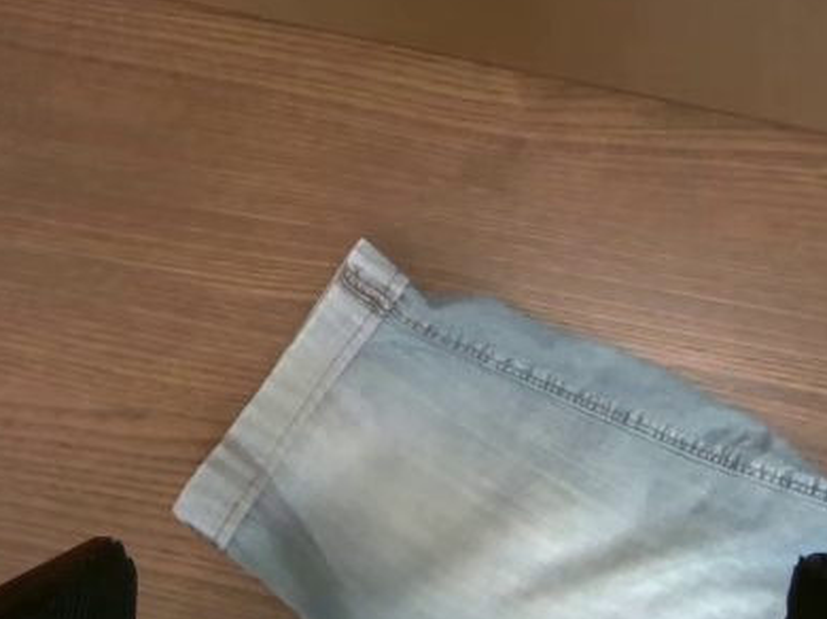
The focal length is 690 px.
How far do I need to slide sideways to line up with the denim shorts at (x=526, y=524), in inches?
1.4 inches right, more or less.
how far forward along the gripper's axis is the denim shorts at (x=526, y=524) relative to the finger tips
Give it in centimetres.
22.7 centimetres in the pointing direction.
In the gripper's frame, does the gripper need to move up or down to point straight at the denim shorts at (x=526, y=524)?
It's down.
